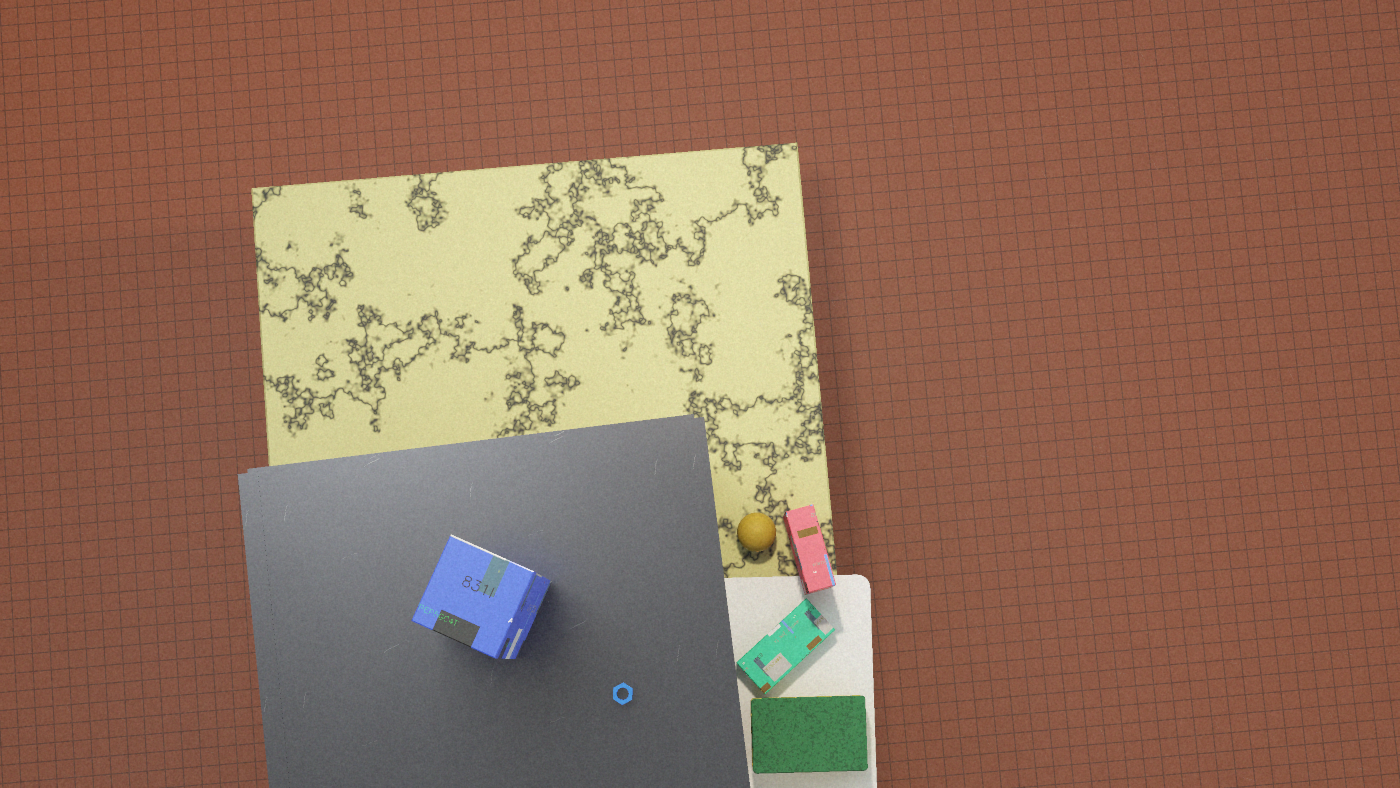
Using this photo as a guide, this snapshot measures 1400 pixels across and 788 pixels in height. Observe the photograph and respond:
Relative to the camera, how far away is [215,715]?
3143 mm

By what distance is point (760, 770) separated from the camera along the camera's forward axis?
7.434 ft

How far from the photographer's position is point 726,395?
234.7 cm

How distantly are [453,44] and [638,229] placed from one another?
99.0 cm

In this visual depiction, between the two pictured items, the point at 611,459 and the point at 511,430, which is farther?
the point at 511,430

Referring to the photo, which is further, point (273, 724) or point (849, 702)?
point (849, 702)

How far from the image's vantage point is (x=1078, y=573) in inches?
124.64

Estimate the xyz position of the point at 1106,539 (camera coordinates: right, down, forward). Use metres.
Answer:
(0.566, 0.202, 3.171)

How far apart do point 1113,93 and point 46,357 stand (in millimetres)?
1554

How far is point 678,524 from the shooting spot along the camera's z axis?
1925 millimetres

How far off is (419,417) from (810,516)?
41.9 centimetres

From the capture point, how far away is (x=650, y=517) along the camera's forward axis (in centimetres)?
192.6

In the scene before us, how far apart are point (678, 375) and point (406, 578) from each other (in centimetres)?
51.5

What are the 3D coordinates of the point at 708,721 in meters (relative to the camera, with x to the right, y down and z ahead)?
(0.007, 0.274, 1.905)

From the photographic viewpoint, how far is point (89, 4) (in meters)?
3.262

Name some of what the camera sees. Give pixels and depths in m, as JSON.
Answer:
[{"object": "box", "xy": [785, 646], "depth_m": 2.295}]

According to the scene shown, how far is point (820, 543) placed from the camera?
7.388 feet
